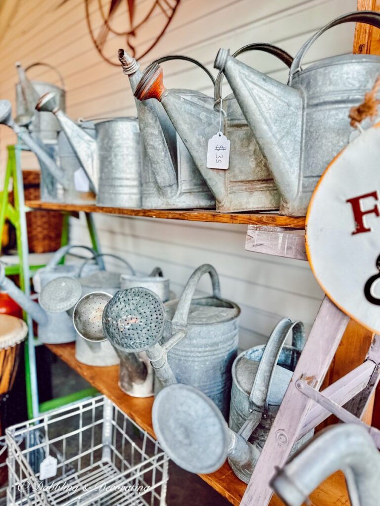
The actual length of the handwritten $35 price tag seen at [218, 151] is close to 6.8 cm.
Seen from the camera, of the tall metal watering can seen at [209, 124] and the wicker basket seen at [40, 219] the further one is the wicker basket.
From the look of it, the handwritten $35 price tag seen at [218, 151] is 95.2 cm from the camera.
The handwritten $35 price tag seen at [218, 151] measures 4.1 cm across.
